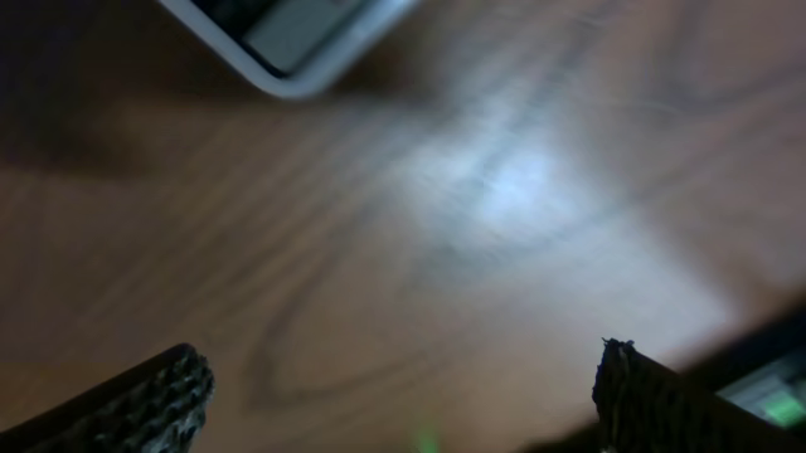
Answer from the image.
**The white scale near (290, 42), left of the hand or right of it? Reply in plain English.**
Left, as far as I can tell.

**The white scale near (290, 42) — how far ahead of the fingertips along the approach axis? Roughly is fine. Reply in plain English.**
Approx. 0.04 m.

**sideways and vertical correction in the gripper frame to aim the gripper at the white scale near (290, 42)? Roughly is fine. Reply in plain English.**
Move the gripper 0.03 m to the left and 0.07 m up.

